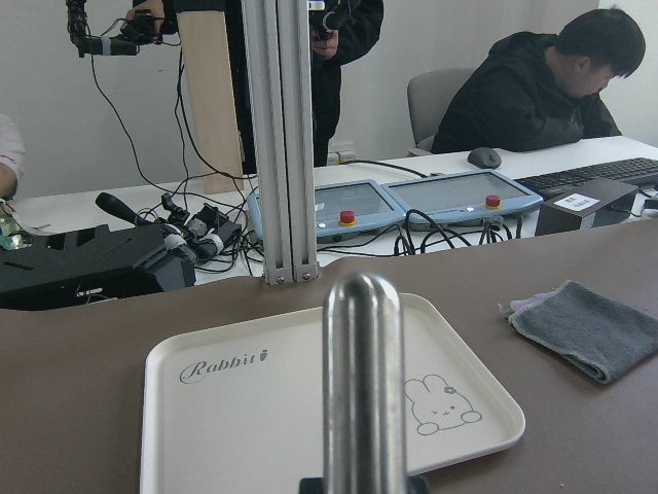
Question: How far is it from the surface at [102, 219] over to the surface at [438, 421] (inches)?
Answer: 35.4 in

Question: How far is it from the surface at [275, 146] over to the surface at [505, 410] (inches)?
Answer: 13.5 in

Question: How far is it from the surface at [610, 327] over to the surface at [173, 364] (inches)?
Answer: 17.7 in

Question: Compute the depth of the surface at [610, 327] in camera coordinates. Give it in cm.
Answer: 49.8 cm

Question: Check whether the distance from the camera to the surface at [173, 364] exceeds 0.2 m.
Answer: Yes

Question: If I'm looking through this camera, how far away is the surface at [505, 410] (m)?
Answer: 0.409 m

